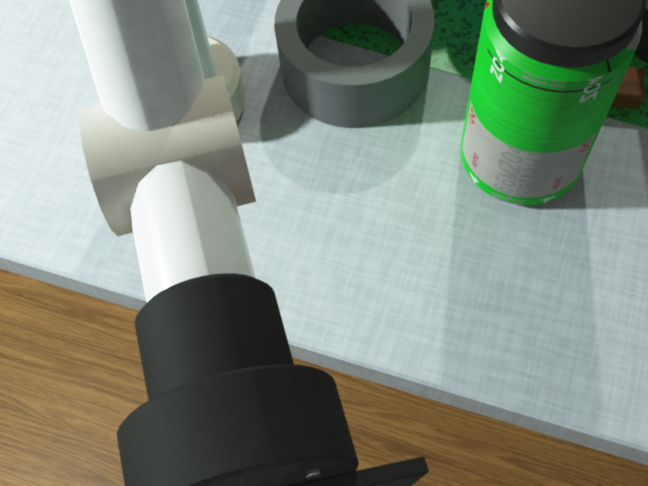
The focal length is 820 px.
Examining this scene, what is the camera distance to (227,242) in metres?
0.306

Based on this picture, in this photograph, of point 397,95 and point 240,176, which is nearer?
point 240,176

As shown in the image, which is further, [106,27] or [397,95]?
[397,95]

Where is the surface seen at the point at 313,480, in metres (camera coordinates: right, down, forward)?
(-0.003, 0.080, 0.277)

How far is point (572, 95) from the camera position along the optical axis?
0.417 metres

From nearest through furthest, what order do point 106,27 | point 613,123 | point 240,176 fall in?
point 106,27, point 240,176, point 613,123

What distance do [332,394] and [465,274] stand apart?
0.248 meters

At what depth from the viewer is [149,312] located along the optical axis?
0.949 ft

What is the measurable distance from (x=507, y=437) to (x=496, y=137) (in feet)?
2.980

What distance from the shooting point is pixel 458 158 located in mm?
545

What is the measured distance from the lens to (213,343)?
0.905 feet

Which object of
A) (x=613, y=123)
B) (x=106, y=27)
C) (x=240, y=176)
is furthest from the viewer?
(x=613, y=123)

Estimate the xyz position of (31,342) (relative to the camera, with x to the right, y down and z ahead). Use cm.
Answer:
(-49.5, 16.8, 139.4)

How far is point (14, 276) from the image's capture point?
145.0 cm

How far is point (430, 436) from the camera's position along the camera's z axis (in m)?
1.289

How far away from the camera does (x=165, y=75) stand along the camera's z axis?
1.017ft

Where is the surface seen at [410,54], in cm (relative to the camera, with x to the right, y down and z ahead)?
(5.5, -12.0, 52.5)

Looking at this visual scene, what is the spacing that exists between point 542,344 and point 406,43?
207 mm

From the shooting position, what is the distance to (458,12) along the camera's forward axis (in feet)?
1.963

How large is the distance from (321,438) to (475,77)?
26.8cm

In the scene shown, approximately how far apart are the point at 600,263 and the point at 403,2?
0.213 m

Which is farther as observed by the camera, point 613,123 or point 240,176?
point 613,123

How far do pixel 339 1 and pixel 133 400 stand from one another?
3.056 ft
